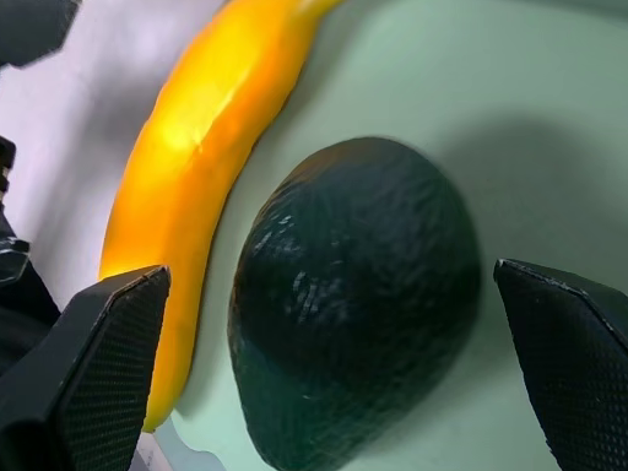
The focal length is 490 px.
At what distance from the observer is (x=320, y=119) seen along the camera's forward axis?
0.547ft

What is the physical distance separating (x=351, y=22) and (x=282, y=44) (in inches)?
1.02

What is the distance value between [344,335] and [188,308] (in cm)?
9.2

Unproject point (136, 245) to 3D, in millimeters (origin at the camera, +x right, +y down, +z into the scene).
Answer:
(-63, 4, 167)

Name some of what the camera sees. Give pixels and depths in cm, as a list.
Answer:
- avocado (358,299): 9.3 cm

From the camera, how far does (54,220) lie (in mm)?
280

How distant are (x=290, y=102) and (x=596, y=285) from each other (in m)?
0.123

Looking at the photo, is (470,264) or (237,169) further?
(237,169)

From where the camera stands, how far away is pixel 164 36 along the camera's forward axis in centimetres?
23.8

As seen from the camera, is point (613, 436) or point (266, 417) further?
point (266, 417)

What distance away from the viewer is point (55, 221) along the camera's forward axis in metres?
0.279

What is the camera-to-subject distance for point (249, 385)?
0.340ft

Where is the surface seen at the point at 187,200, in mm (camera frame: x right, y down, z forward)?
(-44, -12, 167)

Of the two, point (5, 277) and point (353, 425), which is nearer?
point (353, 425)

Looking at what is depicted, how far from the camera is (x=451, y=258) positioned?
95mm

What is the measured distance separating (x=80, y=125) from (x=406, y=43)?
21.2cm

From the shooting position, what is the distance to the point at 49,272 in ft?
0.894

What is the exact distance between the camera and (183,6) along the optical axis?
9.13 inches
